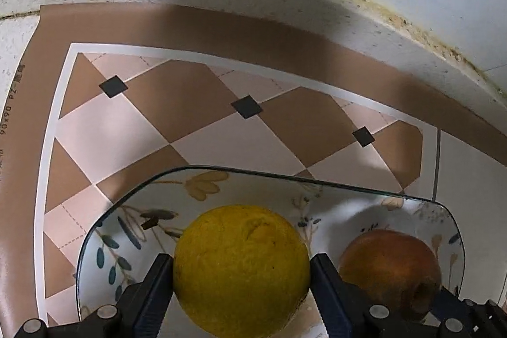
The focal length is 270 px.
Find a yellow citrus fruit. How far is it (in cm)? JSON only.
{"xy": [242, 264], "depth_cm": 9.4}
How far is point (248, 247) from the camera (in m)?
0.096
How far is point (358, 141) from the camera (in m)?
0.168
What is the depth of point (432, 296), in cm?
11.2
